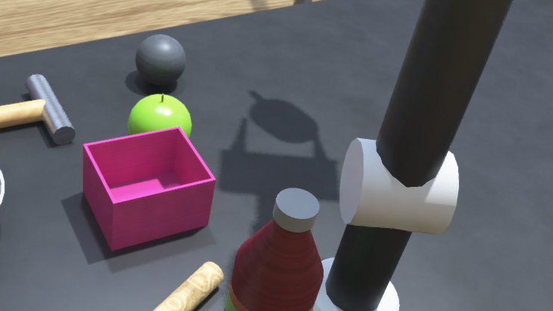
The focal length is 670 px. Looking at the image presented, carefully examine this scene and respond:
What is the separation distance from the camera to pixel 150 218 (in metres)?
0.662

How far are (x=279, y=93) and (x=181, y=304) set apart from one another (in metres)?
0.413

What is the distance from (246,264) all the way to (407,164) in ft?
0.471

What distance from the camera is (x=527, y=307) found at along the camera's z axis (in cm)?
71.2

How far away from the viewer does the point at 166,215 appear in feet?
2.204

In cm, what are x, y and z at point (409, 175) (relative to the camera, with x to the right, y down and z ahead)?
(10.1, 1.5, 51.0)

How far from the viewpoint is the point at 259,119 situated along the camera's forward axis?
88.0 cm

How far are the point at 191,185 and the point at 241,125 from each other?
217mm

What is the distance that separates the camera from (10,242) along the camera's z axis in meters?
0.647

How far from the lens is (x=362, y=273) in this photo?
582 mm

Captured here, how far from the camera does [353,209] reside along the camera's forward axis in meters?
0.527

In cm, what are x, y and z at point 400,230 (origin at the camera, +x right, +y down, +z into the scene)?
(10.2, 6.2, 54.8)

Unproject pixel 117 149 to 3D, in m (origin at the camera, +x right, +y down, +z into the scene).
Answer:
(-0.168, -0.007, 0.702)

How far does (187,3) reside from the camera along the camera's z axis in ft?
9.119

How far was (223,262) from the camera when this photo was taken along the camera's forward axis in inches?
26.76
